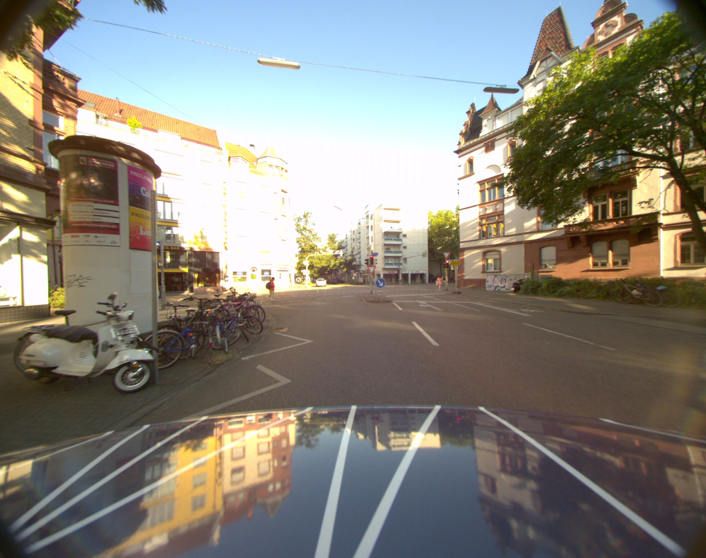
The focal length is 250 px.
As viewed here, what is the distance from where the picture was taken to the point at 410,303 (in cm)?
1487

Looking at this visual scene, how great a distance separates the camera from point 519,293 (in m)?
20.2

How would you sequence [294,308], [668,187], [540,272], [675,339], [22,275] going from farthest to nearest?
[540,272], [668,187], [294,308], [22,275], [675,339]

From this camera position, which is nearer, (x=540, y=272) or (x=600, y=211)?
(x=600, y=211)

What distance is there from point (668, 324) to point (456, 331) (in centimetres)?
732

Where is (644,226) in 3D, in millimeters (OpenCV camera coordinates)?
(20745, -3935, 17724)

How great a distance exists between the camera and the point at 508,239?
1029 inches

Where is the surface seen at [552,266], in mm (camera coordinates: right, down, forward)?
(20821, -1615, 26057)

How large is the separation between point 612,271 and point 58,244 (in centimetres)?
3027

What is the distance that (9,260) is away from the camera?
312 inches

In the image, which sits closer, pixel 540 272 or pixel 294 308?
pixel 294 308

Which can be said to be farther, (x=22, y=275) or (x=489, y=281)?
(x=489, y=281)

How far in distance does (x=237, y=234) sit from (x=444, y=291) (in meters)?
26.1

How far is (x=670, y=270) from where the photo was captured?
17.6 metres

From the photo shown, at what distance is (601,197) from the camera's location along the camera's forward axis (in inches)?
891

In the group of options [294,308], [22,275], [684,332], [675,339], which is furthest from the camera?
[294,308]

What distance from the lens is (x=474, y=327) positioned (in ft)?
26.2

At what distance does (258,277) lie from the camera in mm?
33899

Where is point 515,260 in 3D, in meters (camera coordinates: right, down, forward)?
(16.67, -2.21, 25.65)

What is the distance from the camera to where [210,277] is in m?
33.5

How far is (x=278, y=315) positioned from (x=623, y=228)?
25269 mm

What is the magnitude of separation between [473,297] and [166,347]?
63.2 ft

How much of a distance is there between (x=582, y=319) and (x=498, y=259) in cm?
1983
